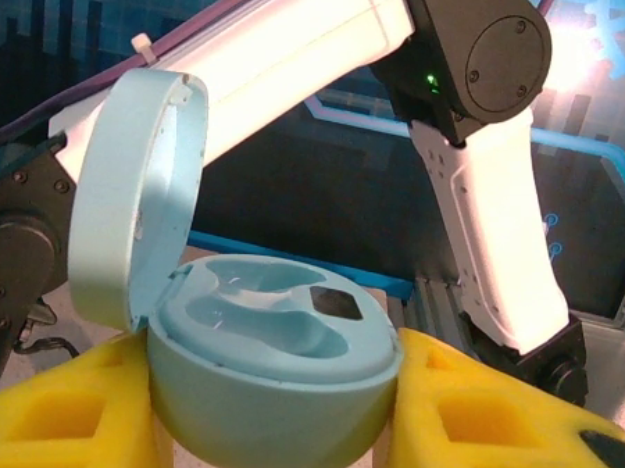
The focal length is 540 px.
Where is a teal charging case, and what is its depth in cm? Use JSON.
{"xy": [275, 356], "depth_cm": 7.6}
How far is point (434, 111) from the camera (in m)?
0.323
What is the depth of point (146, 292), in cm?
9.1
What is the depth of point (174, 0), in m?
0.729
